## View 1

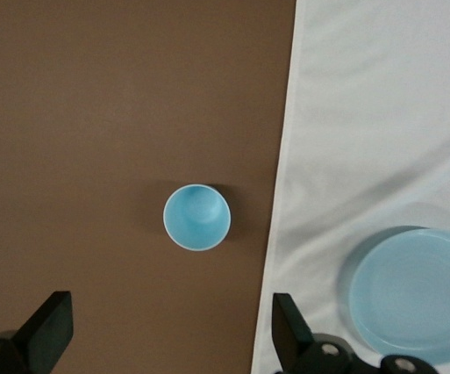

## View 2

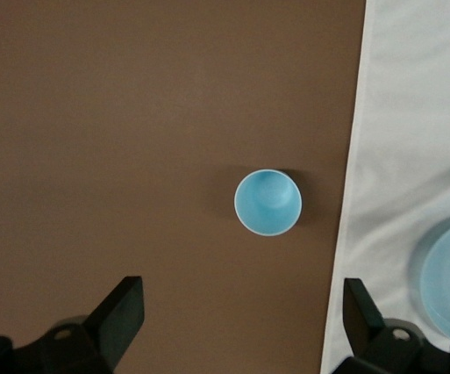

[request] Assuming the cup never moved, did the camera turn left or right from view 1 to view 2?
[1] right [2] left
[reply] [2] left
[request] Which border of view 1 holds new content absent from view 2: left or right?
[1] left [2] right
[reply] [2] right
